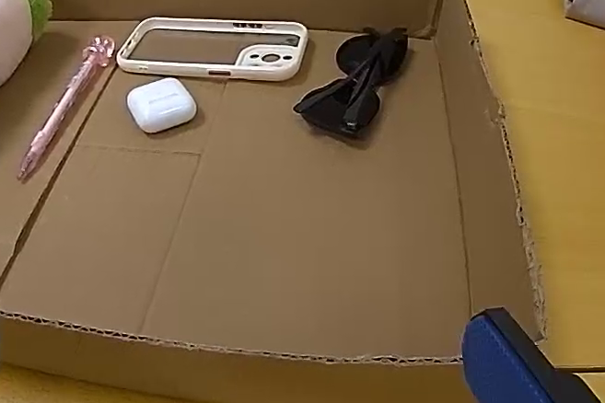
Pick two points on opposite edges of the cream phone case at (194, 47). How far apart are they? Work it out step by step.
True span ≈ 15.4 cm
Endpoints: (121, 45), (305, 52)
Span in pixels = √((305 − 121)² + (52 − 45)²) = 184 px
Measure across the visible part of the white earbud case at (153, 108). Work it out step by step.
True span ≈ 4.4 cm
Endpoints: (131, 117), (190, 94)
Span in pixels = √((190 − 131)² + (117 − 94)²) = 63 px
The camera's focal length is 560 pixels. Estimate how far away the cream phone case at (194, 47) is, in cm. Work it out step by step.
Distance = focal length × true span ÷ span in pixels = 560 × 15.4 ÷ 184 = 46.9 cm
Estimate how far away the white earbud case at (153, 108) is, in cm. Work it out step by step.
Distance = focal length × true span ÷ span in pixels = 560 × 4.4 ÷ 63 = 39.1 cm
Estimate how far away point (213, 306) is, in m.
0.280
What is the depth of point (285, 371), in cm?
19.5
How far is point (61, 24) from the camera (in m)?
0.512
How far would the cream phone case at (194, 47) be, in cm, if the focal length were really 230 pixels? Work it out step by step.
Distance = focal length × true span ÷ span in pixels = 230 × 15.4 ÷ 184 = 19.2 cm
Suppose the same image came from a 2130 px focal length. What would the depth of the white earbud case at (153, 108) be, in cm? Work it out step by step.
Distance = focal length × true span ÷ span in pixels = 2130 × 4.4 ÷ 63 = 148.8 cm
